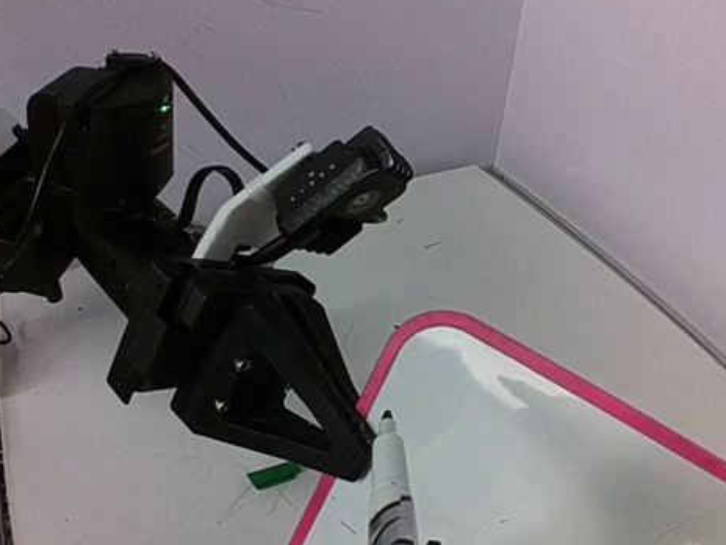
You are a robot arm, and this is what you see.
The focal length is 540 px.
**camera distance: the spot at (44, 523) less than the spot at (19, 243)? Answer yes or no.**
No.

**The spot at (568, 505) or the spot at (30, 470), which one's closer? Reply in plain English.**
In the comparison between the spot at (30, 470) and the spot at (568, 505), the closer to the camera is the spot at (568, 505).

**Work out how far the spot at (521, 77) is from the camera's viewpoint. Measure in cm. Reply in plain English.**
The spot at (521, 77) is at a depth of 76 cm.

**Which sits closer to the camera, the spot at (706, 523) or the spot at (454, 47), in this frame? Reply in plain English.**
When the spot at (706, 523) and the spot at (454, 47) are compared by distance to the camera, the closer is the spot at (706, 523).

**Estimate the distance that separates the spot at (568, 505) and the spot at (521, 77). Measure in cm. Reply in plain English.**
The estimated distance from the spot at (521, 77) to the spot at (568, 505) is 73 cm.

